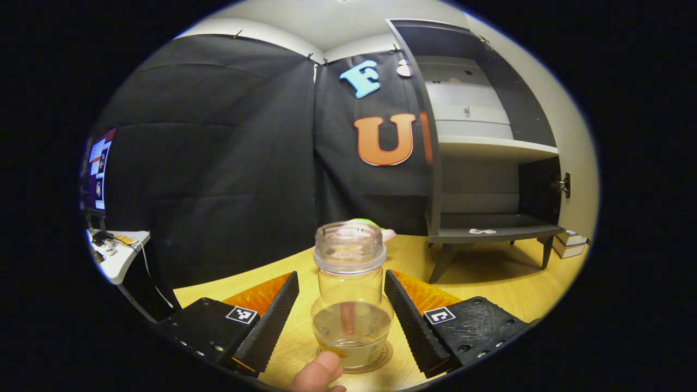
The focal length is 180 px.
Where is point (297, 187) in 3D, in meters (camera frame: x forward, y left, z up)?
(0.844, 0.250, 0.063)

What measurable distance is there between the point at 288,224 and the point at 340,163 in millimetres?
425

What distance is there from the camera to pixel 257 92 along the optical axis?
679 millimetres

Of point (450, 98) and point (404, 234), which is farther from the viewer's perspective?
point (404, 234)

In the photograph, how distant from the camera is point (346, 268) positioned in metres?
0.094

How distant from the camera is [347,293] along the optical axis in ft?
0.321

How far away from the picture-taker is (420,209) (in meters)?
0.683

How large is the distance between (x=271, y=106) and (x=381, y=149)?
0.621 metres

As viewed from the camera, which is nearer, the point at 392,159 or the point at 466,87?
the point at 466,87

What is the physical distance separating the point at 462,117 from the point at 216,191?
1033 millimetres

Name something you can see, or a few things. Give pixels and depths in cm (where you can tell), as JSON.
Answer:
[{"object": "coaster", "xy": [380, 356]}, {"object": "bottle", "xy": [351, 305], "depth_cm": 9.6}, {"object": "tabletop", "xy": [490, 283]}]

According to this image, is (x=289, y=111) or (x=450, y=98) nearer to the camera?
(x=450, y=98)

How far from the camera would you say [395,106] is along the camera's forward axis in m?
0.734

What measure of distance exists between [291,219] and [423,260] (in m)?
0.635

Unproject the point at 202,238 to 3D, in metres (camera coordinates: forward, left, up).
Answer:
(0.562, 0.656, -0.205)

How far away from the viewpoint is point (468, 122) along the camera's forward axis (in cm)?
42.8

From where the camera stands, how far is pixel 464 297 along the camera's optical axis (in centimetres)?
22.3

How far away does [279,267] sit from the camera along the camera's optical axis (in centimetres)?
41.6
